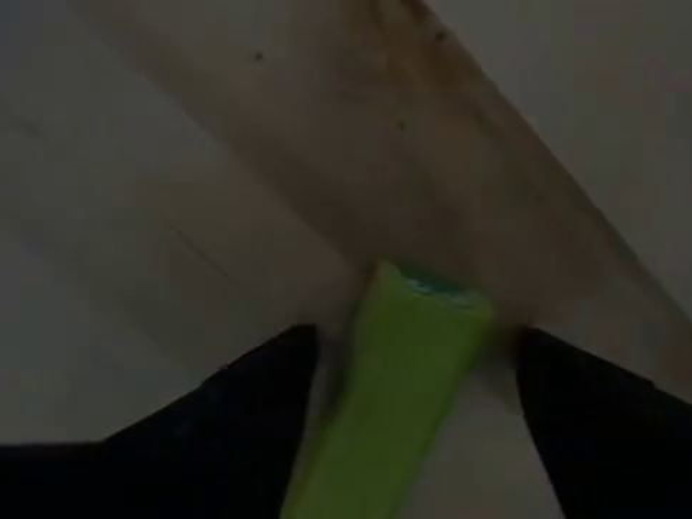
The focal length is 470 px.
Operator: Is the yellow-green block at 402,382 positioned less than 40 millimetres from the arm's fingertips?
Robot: Yes
